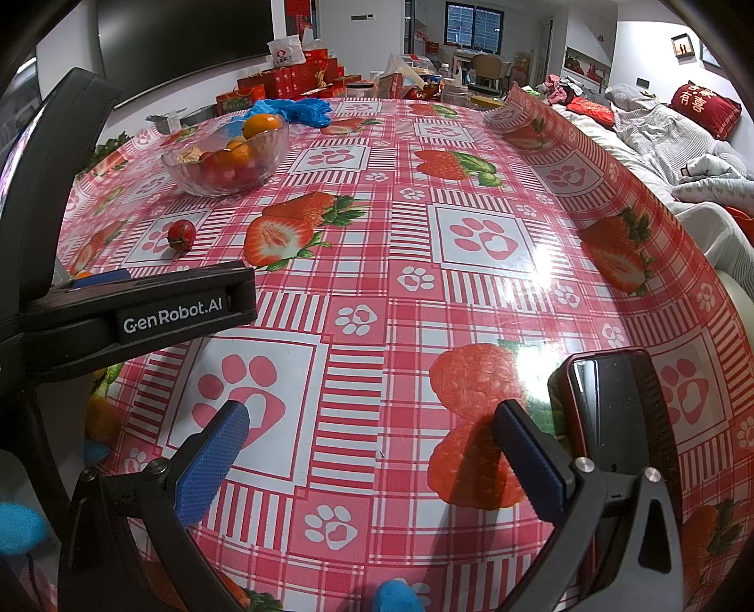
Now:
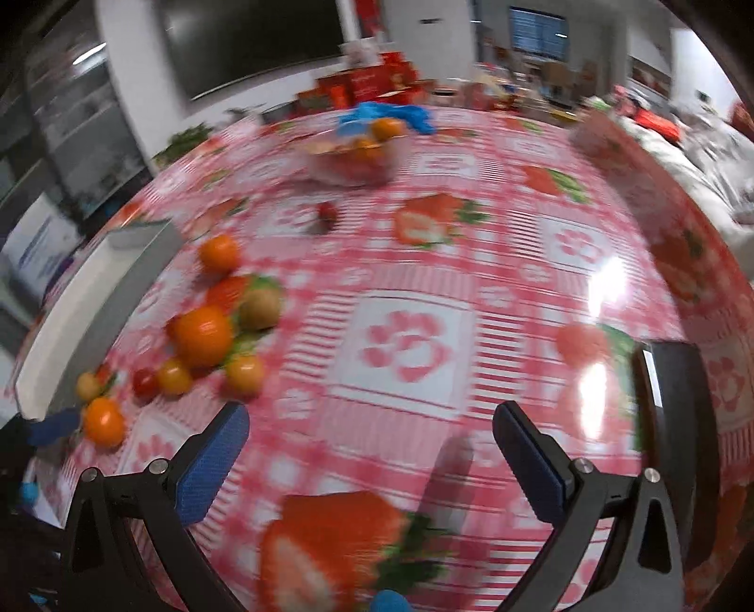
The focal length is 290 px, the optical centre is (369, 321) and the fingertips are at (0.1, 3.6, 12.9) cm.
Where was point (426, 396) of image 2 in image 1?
[257, 464]
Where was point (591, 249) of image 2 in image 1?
[499, 241]
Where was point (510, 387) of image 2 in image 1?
[363, 447]
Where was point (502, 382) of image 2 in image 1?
[352, 442]
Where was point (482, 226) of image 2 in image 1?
[355, 226]
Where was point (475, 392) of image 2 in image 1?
[318, 457]
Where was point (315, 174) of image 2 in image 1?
[185, 186]
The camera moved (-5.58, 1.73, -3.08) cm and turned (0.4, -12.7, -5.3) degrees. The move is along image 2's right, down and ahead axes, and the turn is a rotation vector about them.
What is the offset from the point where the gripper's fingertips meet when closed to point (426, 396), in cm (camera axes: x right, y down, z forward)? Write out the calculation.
Match in image 1: (257, 464)
Lens distortion: too large to triangulate
Estimated depth ≈ 13.9 cm
Right of the camera = (x − centre x) × depth ÷ focal length = (426 − 369) × 13.9 ÷ 290 = 2.7 cm
Down from the camera = (y − centre y) × depth ÷ focal length = (396 − 321) × 13.9 ÷ 290 = 3.6 cm
From the fingertips = (right, down, depth) − fingertips = (2.7, 3.6, 13.9) − (0.1, 3.6, 12.9) = (2.6, 0.0, 1.0) cm
Would closing now pinch that exact spot? maybe
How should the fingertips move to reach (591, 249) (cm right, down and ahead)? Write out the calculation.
Match in image 1: (499, 241)
Lens distortion: too large to triangulate
Estimated depth ≈ 18.5 cm
Right of the camera ≈ 18.6 cm
Down from the camera ≈ -6.1 cm
From the fingertips = (right, down, depth) − fingertips = (18.6, -6.1, 18.5) − (0.1, 3.6, 12.9) = (18.5, -9.7, 5.6) cm
Would closing now pinch that exact spot? no
